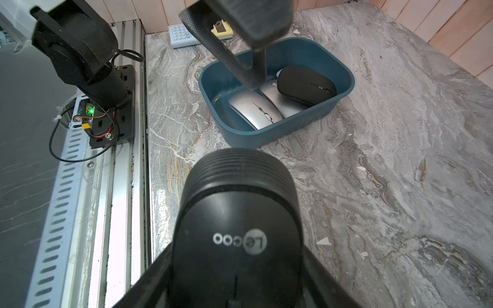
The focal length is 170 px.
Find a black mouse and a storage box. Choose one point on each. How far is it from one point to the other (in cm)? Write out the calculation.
Black mouse: pixel (307, 87), depth ≈ 29.3 cm
Storage box: pixel (296, 51), depth ≈ 36.0 cm
Difference across the image ≈ 9.2 cm
Depth difference = 36.0 - 29.3 = 6.7 cm
Distance = sqrt(difference across the image^2 + depth difference^2) = sqrt(9.2^2 + 6.7^2) = 11.4 cm
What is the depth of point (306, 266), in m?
0.075
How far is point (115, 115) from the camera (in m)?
0.318
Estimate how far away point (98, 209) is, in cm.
25.0
